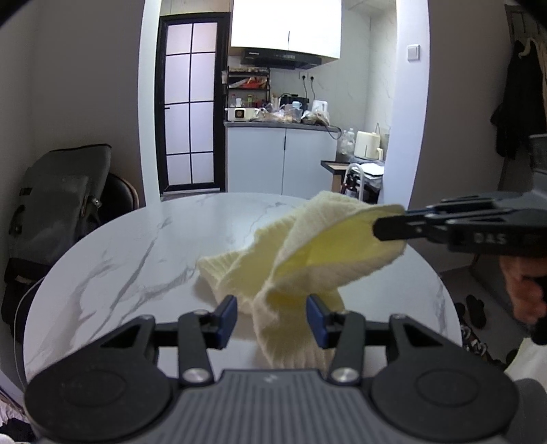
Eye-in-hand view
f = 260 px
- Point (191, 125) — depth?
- About 87.5 in
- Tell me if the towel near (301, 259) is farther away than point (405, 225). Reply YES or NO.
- YES
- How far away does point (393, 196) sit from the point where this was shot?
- About 46.1 in
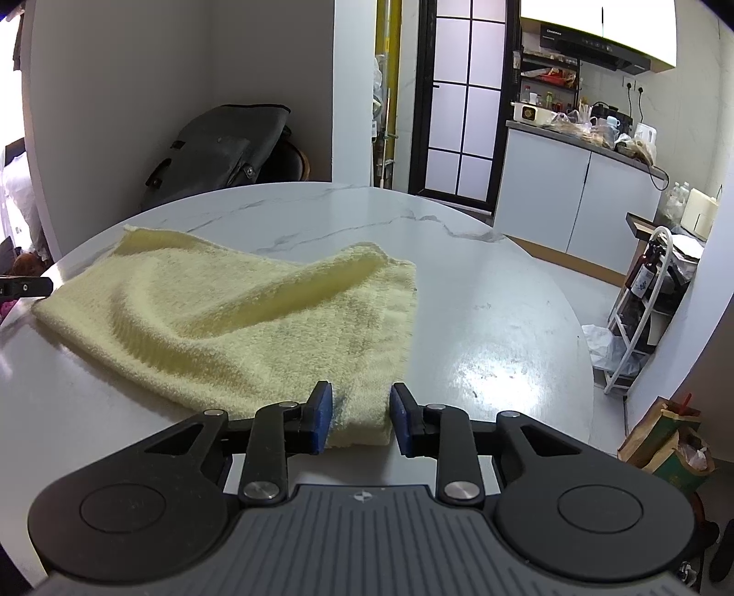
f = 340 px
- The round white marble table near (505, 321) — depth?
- About 9.2 in
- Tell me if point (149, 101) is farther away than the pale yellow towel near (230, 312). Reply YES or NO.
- YES
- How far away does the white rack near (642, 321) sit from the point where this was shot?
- About 33.6 in
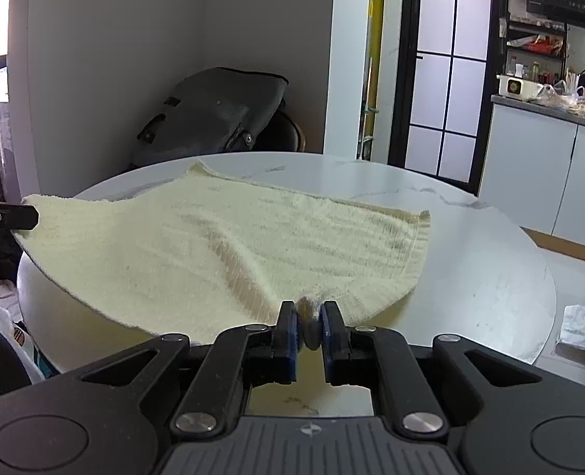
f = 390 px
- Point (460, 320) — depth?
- About 10.3 in
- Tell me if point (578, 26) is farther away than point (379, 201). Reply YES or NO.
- YES
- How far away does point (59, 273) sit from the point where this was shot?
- About 8.2 in
